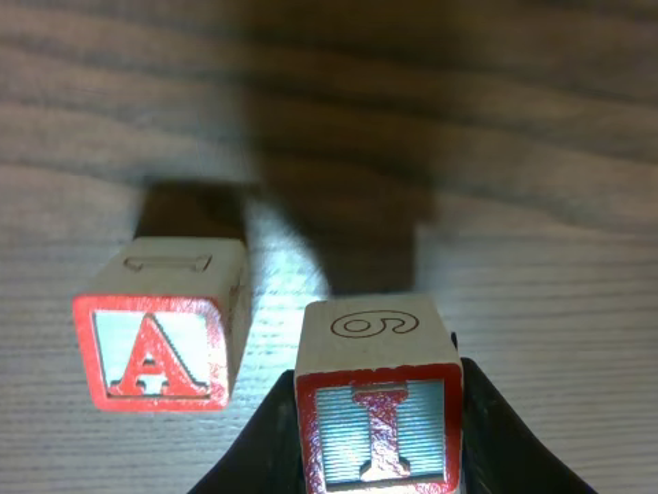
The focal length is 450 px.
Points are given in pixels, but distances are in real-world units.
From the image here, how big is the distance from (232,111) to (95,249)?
0.170 ft

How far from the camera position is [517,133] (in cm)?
10.9

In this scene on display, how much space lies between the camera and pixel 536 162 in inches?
4.38

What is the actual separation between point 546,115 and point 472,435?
79mm

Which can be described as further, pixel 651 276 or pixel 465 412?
pixel 651 276

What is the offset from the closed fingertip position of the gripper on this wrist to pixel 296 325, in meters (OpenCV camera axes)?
(-0.017, -0.012, 0.035)

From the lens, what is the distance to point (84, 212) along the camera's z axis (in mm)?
117

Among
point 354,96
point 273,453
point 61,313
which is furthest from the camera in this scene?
point 61,313

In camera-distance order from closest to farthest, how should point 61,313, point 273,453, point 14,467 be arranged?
point 273,453, point 61,313, point 14,467

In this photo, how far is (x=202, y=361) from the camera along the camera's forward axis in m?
0.099

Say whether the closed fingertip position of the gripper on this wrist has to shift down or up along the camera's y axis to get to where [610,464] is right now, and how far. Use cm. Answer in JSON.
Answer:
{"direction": "down", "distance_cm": 4.5}

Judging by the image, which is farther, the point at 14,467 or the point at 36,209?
the point at 14,467

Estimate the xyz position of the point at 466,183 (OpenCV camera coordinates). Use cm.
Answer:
(3.6, -1.7, 11.4)

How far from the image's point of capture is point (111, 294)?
95 mm

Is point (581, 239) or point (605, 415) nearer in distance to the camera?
point (581, 239)

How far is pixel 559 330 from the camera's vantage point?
0.428 ft

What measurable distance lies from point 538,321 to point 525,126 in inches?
2.31

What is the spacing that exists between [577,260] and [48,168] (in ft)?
0.463

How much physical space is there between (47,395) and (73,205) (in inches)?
2.45

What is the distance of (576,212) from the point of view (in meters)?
0.116

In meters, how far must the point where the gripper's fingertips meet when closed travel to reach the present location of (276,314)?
0.044

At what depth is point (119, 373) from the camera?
0.100 m

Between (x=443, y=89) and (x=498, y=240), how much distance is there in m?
0.044

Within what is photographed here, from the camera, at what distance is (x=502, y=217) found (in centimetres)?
11.7

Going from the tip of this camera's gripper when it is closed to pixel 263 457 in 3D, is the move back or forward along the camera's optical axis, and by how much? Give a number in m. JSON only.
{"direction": "back", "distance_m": 0.030}

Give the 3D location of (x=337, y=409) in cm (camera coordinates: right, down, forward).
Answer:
(0.2, 2.9, 8.0)

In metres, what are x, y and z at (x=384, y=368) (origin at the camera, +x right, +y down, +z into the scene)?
(0.010, 0.022, 0.079)
